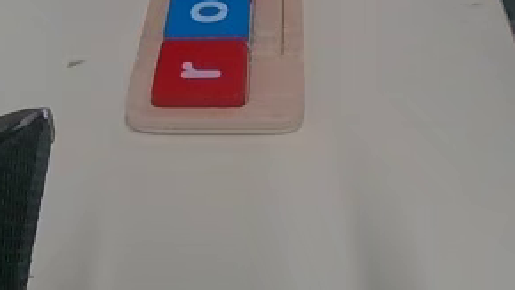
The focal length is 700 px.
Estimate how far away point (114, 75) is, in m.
0.242
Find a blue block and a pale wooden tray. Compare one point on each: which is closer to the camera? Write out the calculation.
Blue block: pixel (203, 13), depth ≈ 25.9 cm
Pale wooden tray: pixel (274, 111), depth ≈ 22.1 cm
Compare the depths: 22.1 < 25.9
Closer: pale wooden tray
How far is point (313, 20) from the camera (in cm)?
25.7
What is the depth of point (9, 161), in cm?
8.6
